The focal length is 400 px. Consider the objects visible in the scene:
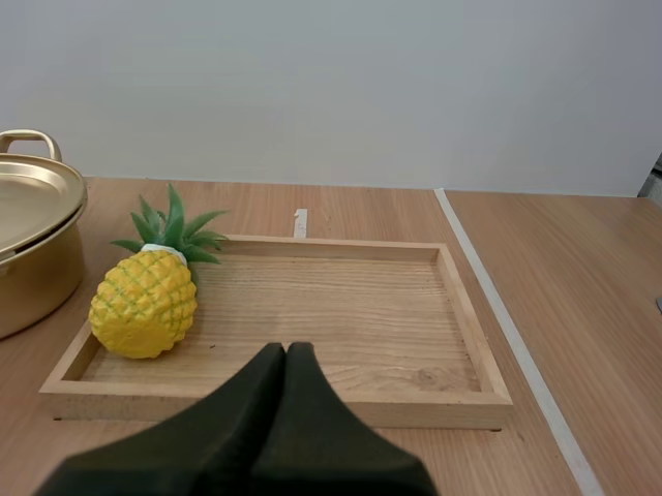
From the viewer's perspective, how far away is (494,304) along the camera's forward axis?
32.4 centimetres

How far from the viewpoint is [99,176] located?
466mm

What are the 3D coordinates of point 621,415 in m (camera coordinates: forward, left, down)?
(0.246, -0.178, 0.102)

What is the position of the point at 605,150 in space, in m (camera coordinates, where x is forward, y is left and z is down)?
(0.459, -0.315, -0.118)

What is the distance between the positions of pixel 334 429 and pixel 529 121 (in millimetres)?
463

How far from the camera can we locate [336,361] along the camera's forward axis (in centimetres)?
25.9

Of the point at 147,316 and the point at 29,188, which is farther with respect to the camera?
the point at 29,188

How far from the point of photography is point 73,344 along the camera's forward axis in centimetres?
23.9

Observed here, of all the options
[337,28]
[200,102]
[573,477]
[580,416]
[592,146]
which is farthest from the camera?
[592,146]

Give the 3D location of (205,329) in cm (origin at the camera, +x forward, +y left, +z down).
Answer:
(27.5, 8.8, 5.3)

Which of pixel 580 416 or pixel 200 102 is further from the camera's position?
pixel 200 102

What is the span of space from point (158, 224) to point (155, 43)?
21.3 cm

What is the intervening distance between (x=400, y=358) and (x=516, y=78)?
32.4 centimetres

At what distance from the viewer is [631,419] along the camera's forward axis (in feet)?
0.803

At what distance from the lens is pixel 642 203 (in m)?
0.486

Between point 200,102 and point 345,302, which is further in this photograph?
point 200,102

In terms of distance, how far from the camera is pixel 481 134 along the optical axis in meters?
0.446

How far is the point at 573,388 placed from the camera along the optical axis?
0.857 feet

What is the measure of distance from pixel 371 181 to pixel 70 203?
30.8 cm

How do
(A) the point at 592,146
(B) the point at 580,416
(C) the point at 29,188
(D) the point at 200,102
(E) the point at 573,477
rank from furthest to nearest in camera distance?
(A) the point at 592,146 > (D) the point at 200,102 > (C) the point at 29,188 > (B) the point at 580,416 > (E) the point at 573,477

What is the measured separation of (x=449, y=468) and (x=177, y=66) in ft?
1.364

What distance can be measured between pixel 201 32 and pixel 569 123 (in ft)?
1.306

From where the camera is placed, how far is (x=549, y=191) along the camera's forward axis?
49.0 centimetres
